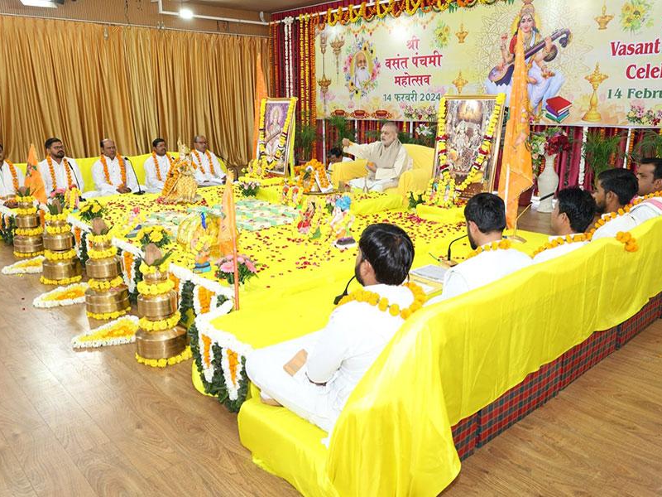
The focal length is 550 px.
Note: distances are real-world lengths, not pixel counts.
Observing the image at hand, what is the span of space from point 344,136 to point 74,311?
7202 mm

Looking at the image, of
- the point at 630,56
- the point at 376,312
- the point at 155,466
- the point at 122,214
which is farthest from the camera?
the point at 630,56

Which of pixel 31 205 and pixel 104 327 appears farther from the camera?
pixel 31 205

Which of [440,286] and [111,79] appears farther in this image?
[111,79]

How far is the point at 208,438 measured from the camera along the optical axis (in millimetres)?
2665

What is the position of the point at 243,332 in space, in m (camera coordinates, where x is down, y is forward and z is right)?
(0.44, 2.85, -0.46)

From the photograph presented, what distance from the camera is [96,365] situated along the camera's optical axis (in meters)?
3.42

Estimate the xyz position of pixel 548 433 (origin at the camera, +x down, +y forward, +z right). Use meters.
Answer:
(0.91, 2.69, 1.06)

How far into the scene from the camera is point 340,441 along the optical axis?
6.35 feet

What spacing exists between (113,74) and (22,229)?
549cm

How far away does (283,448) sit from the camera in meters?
2.26

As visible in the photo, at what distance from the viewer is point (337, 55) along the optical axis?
10.5 meters

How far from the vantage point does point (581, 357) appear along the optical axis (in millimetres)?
3176

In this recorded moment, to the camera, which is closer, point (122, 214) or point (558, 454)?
point (558, 454)

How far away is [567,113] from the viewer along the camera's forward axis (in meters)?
7.47

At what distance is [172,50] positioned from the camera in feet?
35.5

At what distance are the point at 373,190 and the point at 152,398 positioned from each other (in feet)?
13.8

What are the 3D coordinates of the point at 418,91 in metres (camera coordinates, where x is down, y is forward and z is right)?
(-2.62, 9.17, 1.46)

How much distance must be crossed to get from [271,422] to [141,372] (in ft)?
4.42

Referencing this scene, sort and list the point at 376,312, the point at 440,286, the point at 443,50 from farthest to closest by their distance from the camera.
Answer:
the point at 443,50 > the point at 440,286 > the point at 376,312

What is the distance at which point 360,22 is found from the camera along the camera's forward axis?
993 cm

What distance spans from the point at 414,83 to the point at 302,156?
10.2 feet

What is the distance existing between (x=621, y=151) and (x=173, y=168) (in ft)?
18.6
